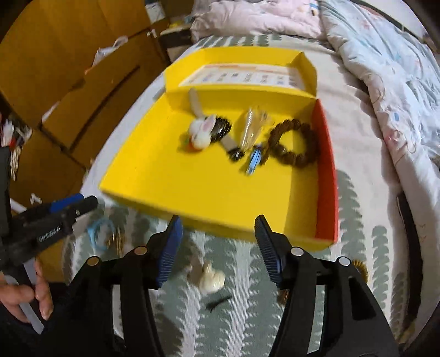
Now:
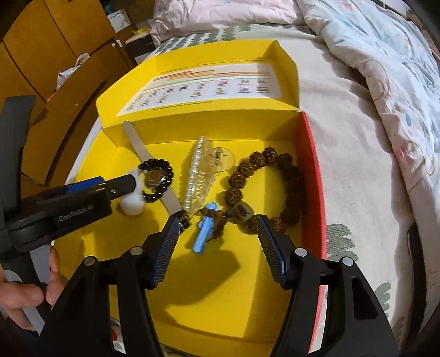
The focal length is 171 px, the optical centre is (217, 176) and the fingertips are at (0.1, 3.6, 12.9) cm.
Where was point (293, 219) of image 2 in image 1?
[311, 159]
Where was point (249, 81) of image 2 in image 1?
[283, 77]
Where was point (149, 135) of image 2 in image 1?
[207, 102]
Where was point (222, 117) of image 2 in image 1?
[266, 95]
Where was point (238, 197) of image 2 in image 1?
[276, 142]
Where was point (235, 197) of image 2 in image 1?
[274, 142]
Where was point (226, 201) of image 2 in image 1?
[268, 144]
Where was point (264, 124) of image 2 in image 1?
[293, 104]
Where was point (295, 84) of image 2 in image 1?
[315, 81]
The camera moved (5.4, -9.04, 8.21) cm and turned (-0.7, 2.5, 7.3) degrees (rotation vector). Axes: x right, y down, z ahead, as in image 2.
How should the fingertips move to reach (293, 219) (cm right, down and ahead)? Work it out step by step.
Match in image 1: (311, 159)
Lens distortion: too large to triangulate
Depth by eye ≈ 14.9 cm
Right of the camera ≈ 7.4 cm
Down from the camera ≈ 4.2 cm
Offset = (right, down, depth) - fingertips = (7.4, 4.2, 14.9) - (0.1, 3.6, 12.9) = (7.3, 0.6, 2.0) cm
Would the fingertips close on that exact spot? no
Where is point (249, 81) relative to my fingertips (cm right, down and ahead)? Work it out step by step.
Match in image 1: (283, 77)
Lens distortion: too large to triangulate
Depth by eye ≈ 23.8 cm
Right of the camera ≈ 5.2 cm
Down from the camera ≈ -15.2 cm
Offset = (right, down, depth) - fingertips = (5.2, -15.2, 23.8) - (0.1, 3.6, 12.9) = (5.1, -18.8, 10.9) cm
Would the fingertips close on that exact spot? no
